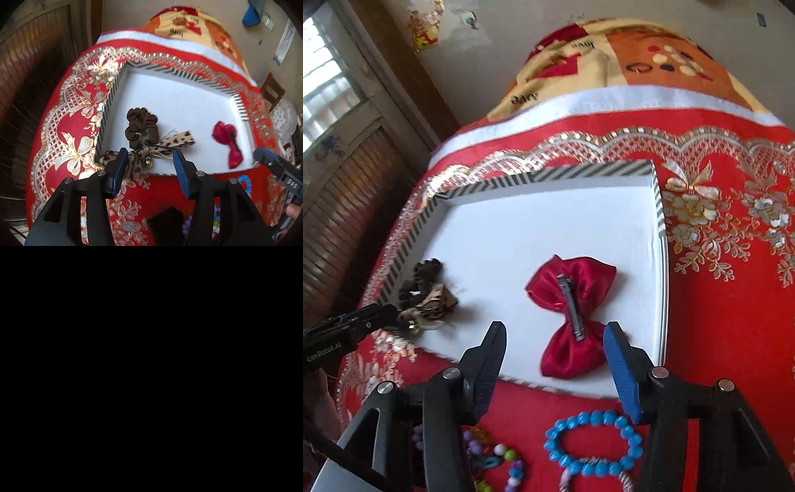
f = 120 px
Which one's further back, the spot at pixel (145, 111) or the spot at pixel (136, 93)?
The spot at pixel (136, 93).

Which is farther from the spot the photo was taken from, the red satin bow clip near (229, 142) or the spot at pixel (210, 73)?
The spot at pixel (210, 73).

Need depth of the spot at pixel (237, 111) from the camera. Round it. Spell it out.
Twenty-seven centimetres.

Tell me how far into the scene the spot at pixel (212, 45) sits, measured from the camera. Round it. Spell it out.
Thirty-two centimetres.

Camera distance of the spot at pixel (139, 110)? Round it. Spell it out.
Nineteen centimetres.

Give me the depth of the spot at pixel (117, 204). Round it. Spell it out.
Fourteen centimetres.

